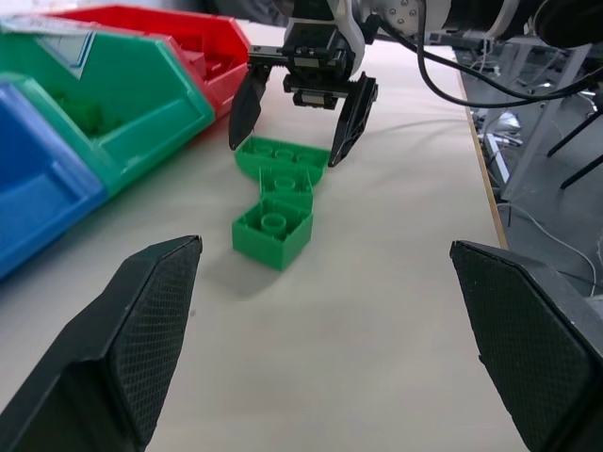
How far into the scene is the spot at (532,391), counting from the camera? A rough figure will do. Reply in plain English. The camera sees the spot at (532,391) at a depth of 7 cm.
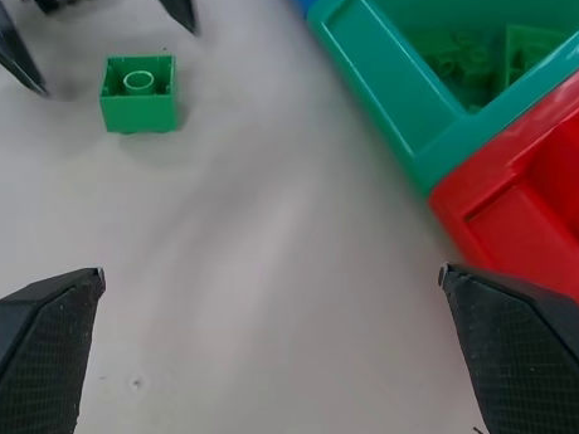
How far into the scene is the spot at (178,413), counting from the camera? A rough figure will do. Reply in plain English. The camera sees the spot at (178,413) at a depth of 16 cm.
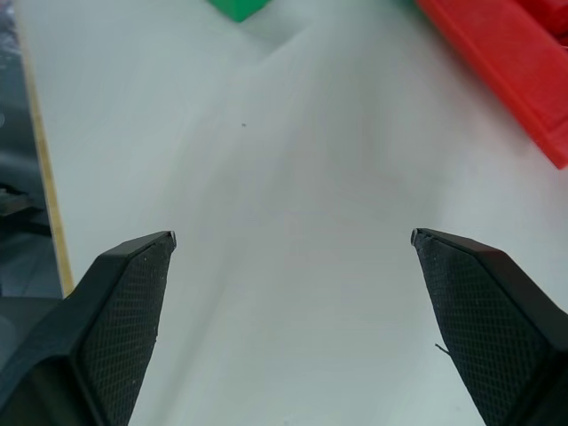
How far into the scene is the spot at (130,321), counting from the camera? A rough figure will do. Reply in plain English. The camera sees the spot at (130,321) at a depth of 7 cm.
